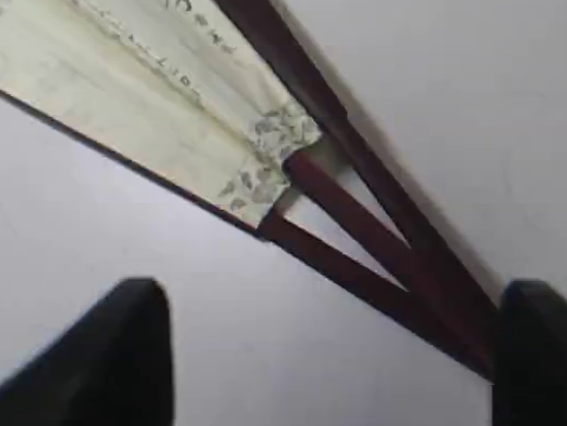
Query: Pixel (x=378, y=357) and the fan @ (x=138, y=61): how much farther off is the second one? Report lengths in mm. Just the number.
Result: 77
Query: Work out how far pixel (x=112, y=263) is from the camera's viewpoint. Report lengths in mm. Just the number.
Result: 405
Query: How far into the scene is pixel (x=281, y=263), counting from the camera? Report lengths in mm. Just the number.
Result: 380
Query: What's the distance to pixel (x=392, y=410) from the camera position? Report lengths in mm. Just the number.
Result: 350
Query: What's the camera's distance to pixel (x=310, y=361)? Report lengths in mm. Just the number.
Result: 364
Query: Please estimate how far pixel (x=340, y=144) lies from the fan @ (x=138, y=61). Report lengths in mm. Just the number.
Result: 112
